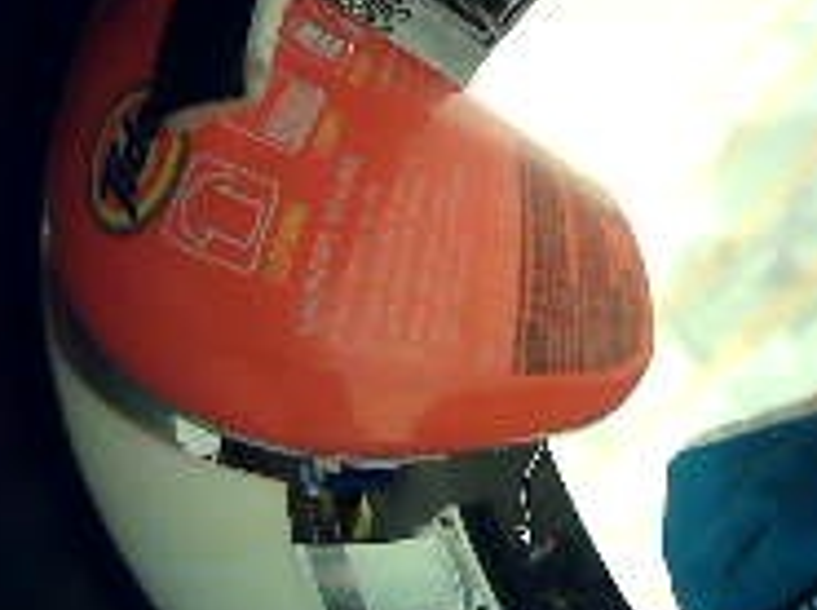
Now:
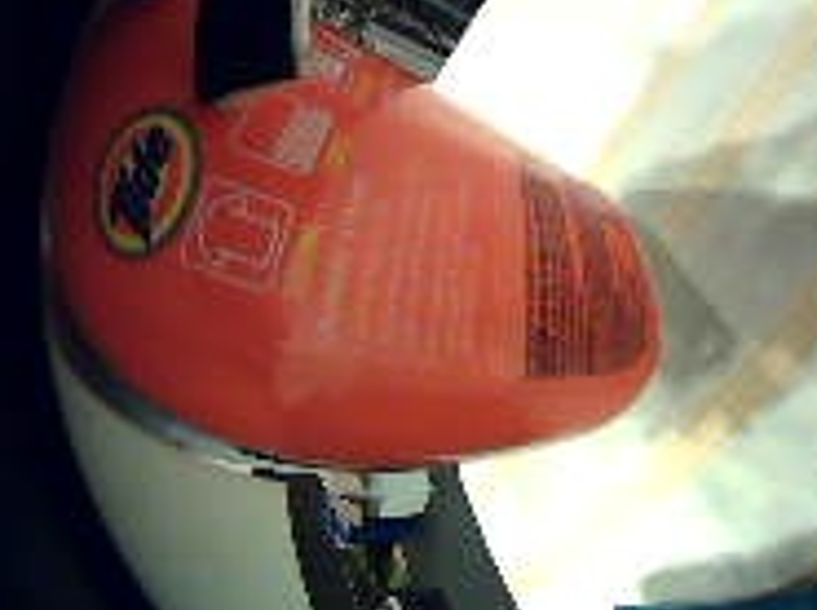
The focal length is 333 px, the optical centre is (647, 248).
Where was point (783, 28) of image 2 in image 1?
[797, 157]
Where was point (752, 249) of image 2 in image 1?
[759, 276]
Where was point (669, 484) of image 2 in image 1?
[705, 385]
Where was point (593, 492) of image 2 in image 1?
[657, 395]
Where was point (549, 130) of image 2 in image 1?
[635, 171]
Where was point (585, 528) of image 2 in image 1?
[647, 419]
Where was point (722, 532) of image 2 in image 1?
[730, 409]
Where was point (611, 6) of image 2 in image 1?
[686, 85]
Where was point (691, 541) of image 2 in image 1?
[713, 416]
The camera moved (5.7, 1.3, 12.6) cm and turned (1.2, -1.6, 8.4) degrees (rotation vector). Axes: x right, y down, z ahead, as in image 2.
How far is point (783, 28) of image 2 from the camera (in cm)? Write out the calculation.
In image 1: (797, 157)
Lens distortion: too large to triangulate
Estimated depth ≈ 12.7 cm
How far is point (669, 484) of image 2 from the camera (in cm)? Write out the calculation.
In image 1: (705, 385)
Lens distortion: too large to triangulate
Estimated depth ≈ 10.7 cm
